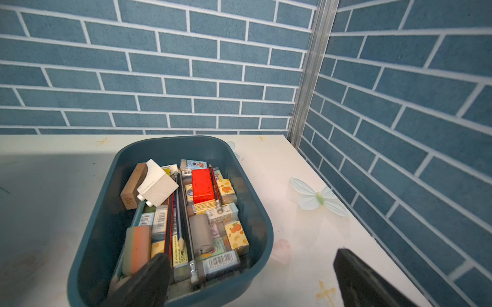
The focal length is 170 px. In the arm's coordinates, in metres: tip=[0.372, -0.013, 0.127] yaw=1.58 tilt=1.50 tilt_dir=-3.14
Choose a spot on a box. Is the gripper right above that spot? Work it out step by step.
Box: pixel (110, 220)
Spot straight below the gripper: below the picture
Gap right in the picture ≈ -0.146 m
Gap up in the picture ≈ 0.072 m
Picture right, in the arm's axes = (cos(yaw), sin(yaw)) = (cos(1.58), sin(1.58)) = (-0.009, 1.000)
Picture up, in the arm's axes = (-sin(yaw), cos(yaw)) = (-1.000, -0.009)
Move = gap right · picture right + gap up · picture up = -0.146 · (-0.009, 1.000) + 0.072 · (-1.000, -0.009) = (-0.071, -0.147) m
New position = tip + move = (0.372, -0.013) + (-0.071, -0.147) = (0.301, -0.160) m
Distance to move = √((-0.071)² + (-0.147)²) = 0.163 m
Lined up (within 0.02 m)? 0.163 ≥ 0.02, so no
